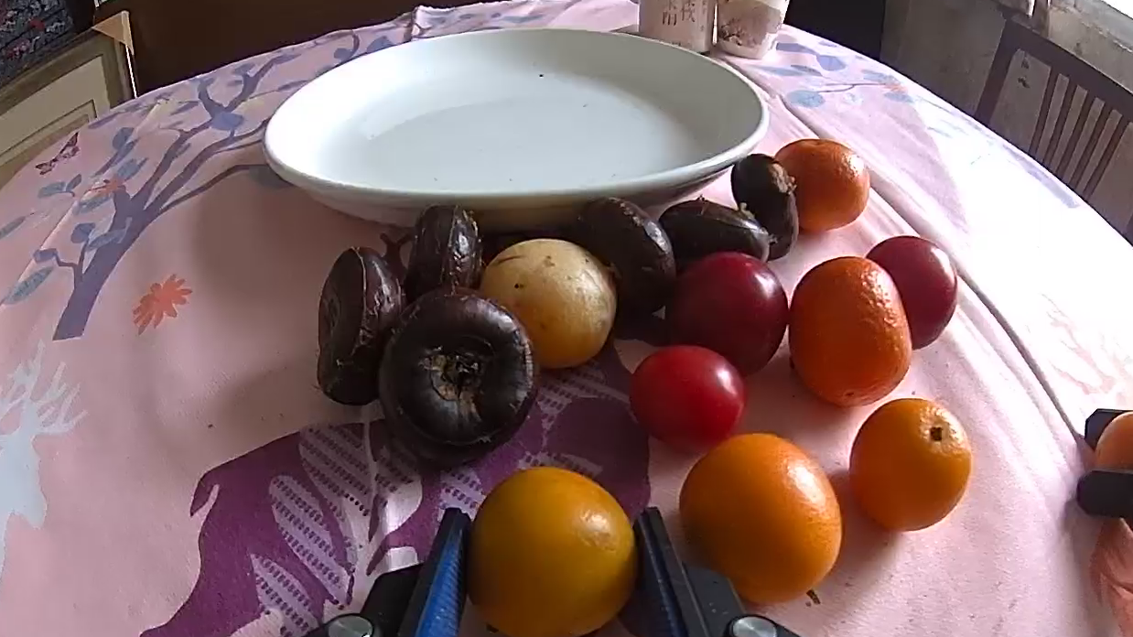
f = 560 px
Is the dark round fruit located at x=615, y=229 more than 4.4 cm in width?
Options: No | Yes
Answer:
No
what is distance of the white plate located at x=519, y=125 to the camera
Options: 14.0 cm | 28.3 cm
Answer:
28.3 cm
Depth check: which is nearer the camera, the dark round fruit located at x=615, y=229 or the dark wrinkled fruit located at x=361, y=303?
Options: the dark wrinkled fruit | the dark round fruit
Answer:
the dark wrinkled fruit
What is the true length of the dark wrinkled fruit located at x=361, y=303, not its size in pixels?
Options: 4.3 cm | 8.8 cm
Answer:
4.3 cm
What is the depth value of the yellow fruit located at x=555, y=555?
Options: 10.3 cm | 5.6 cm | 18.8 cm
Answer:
10.3 cm
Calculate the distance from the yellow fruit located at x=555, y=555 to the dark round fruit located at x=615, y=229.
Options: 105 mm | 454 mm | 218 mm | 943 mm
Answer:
105 mm
